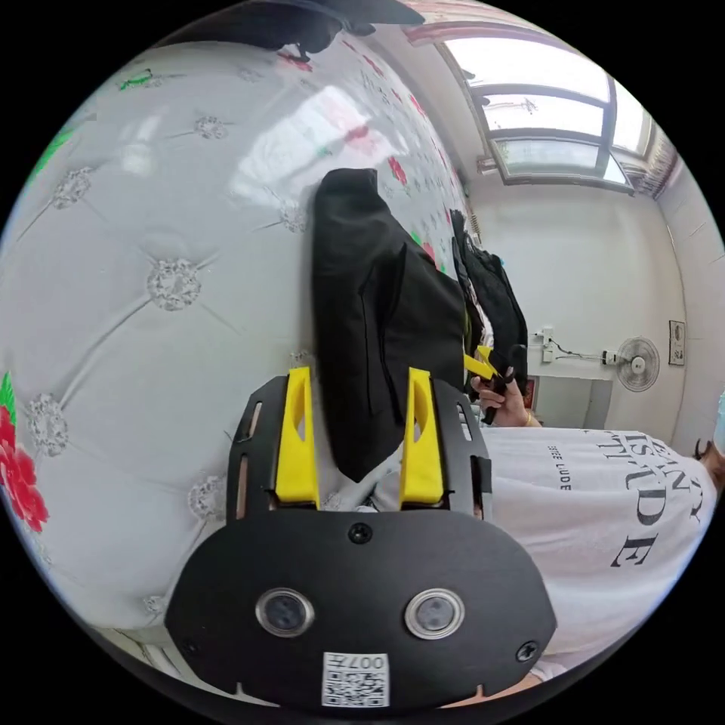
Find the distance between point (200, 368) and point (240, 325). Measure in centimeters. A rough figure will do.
5cm
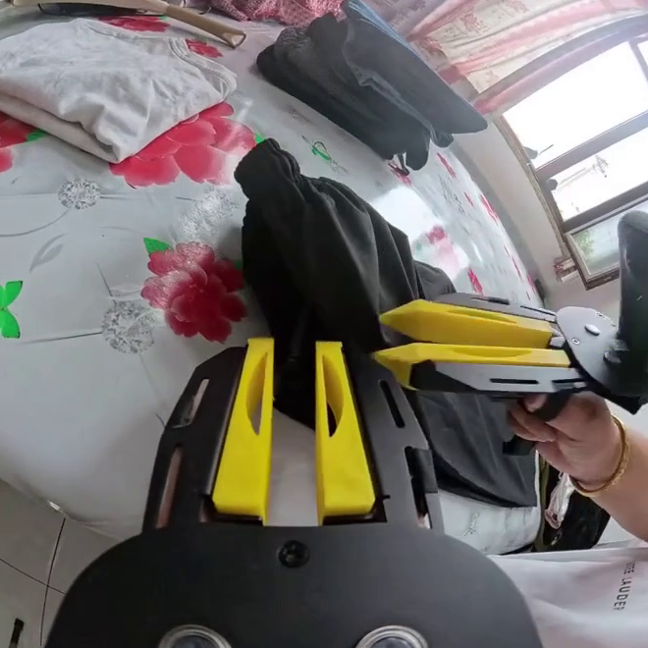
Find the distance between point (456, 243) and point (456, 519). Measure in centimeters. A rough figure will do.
72cm
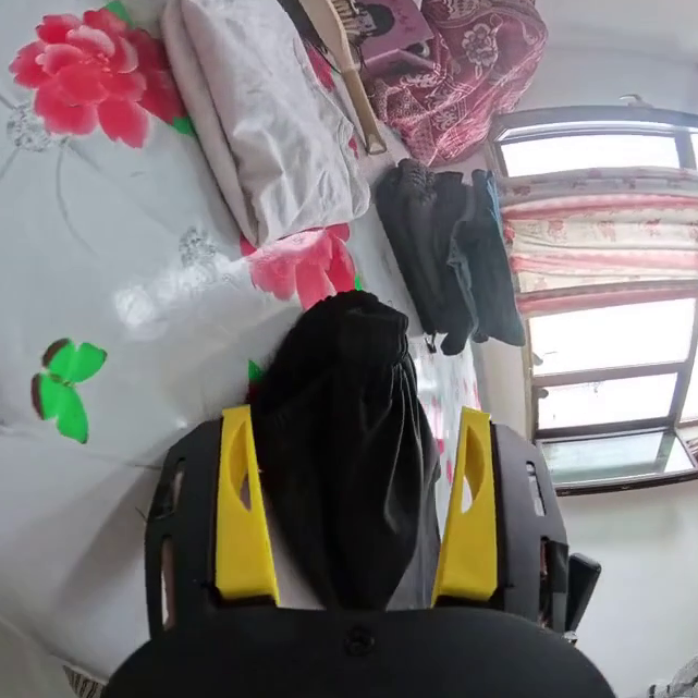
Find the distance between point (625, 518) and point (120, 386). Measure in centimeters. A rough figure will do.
346cm
